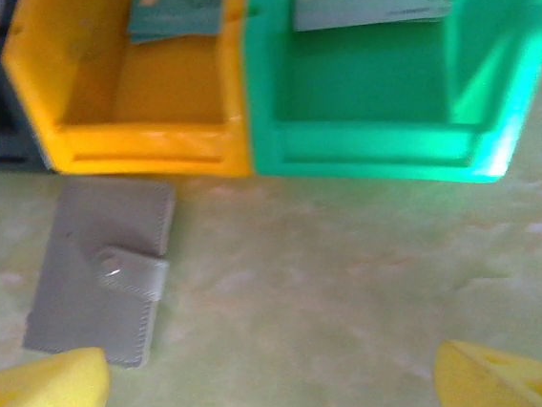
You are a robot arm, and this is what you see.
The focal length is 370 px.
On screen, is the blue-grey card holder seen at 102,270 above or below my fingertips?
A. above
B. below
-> A
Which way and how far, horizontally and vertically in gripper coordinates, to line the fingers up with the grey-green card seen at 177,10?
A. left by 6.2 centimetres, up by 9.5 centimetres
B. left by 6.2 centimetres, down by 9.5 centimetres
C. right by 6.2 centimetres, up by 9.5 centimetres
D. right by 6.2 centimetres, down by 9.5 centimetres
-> A
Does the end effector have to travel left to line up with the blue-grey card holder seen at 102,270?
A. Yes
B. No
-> A
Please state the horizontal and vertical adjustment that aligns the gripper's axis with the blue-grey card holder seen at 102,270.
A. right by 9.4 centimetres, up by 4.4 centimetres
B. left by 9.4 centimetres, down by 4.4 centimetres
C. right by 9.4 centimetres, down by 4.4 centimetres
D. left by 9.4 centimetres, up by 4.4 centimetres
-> B
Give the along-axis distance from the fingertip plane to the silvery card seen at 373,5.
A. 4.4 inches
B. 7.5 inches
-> B
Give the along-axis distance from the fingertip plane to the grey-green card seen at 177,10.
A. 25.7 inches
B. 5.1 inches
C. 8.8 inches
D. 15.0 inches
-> C
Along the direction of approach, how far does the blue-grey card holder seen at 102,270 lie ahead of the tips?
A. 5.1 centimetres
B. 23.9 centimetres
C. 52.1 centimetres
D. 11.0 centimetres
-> D
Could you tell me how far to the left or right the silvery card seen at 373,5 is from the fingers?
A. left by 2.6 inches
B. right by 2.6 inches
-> B
